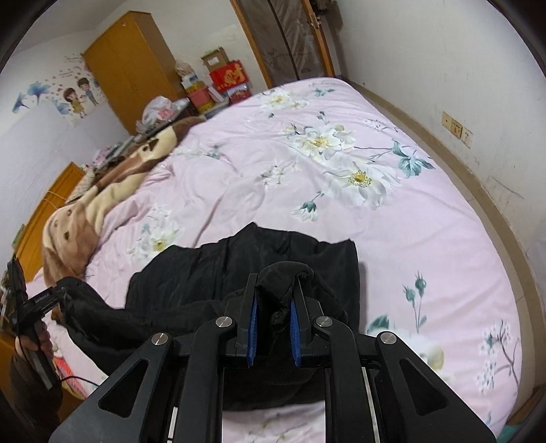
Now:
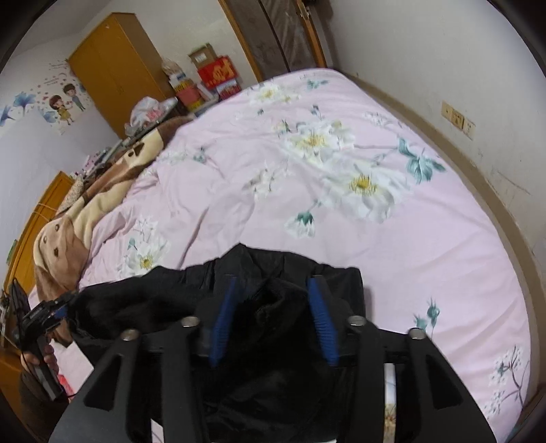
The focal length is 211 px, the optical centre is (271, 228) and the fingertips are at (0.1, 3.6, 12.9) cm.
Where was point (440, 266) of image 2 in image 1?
[426, 246]
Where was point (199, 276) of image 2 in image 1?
[214, 251]
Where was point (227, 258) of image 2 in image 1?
[241, 234]
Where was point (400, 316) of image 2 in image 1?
[391, 287]
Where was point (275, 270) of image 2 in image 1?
[283, 245]
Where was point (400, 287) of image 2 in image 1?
[390, 262]
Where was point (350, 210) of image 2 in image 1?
[348, 199]
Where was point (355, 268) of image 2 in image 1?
[350, 241]
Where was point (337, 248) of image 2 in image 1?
[336, 230]
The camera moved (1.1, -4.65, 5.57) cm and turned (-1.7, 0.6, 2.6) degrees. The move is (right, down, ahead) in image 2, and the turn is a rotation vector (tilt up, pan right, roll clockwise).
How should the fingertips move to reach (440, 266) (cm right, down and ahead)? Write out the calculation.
Same point in image 1: (426, 246)
Lens distortion: too large to triangulate
Depth by eye ≈ 22.6 cm
Right of the camera ≈ 24.3 cm
Down from the camera ≈ 5.5 cm
From the fingertips = (right, down, depth) - fingertips = (24.3, 5.5, 22.6) - (0.1, 3.6, 12.9) = (24.2, 1.9, 9.7) cm
Between the fingers? no
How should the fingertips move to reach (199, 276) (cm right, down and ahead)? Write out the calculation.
Same point in image 1: (214, 251)
Lens distortion: too large to triangulate
Depth by eye ≈ 35.6 cm
Right of the camera ≈ -12.9 cm
Down from the camera ≈ 8.6 cm
From the fingertips = (right, down, depth) - fingertips = (-12.9, 8.6, 35.6) - (0.1, 3.6, 12.9) = (-13.0, 5.0, 22.7) cm
Between the fingers? no
